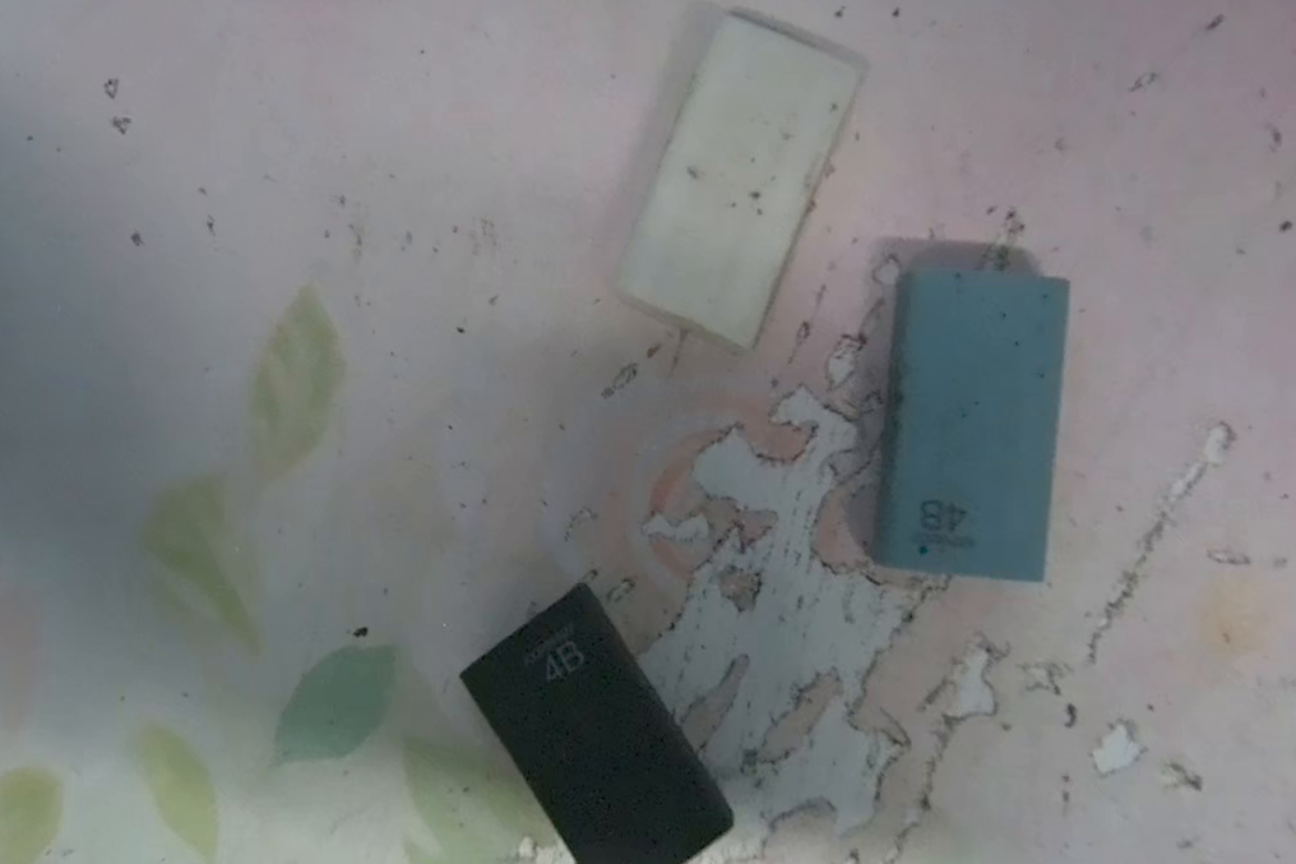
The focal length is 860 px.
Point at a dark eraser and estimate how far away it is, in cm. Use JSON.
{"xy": [600, 749], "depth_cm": 13.7}
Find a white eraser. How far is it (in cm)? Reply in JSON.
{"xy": [771, 89], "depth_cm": 13.4}
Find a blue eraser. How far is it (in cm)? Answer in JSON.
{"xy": [975, 403], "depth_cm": 13.1}
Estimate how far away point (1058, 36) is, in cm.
13.9
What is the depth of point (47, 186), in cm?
15.6
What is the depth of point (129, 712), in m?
0.154
